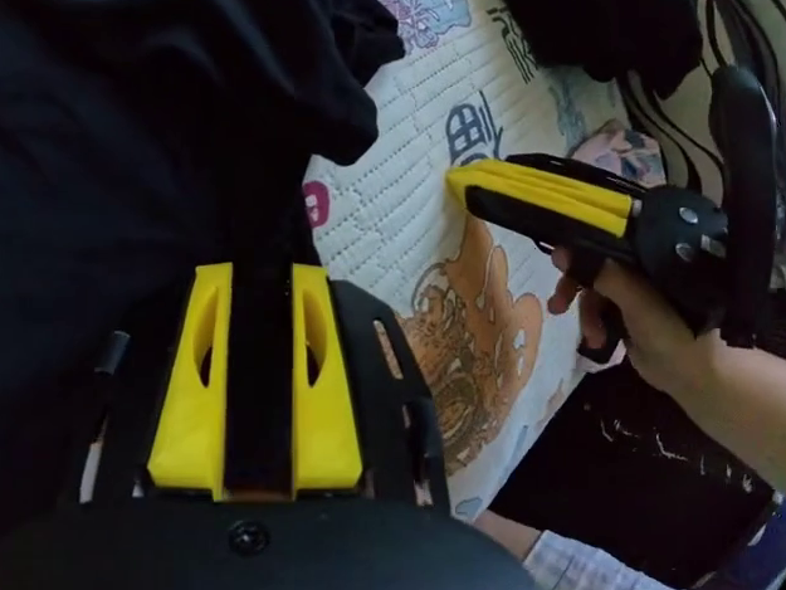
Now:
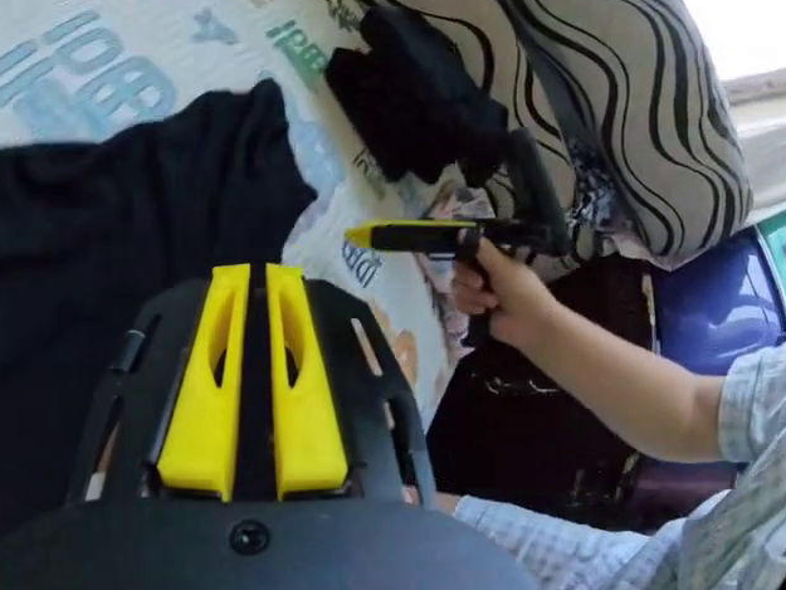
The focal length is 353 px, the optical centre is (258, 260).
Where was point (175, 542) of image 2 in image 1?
on the gripper
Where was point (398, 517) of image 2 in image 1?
on the gripper
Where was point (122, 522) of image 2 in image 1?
on the gripper
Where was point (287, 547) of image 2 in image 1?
on the gripper
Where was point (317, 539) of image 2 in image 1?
on the gripper
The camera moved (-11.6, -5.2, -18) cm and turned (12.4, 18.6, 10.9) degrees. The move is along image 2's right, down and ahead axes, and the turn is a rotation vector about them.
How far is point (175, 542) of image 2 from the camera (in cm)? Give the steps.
Match in image 1: it moves with the camera, so can't triangulate
Depth by eye ≈ 4.5 cm
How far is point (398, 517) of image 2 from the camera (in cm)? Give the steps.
Match in image 1: it moves with the camera, so can't triangulate
Depth by eye ≈ 4.8 cm
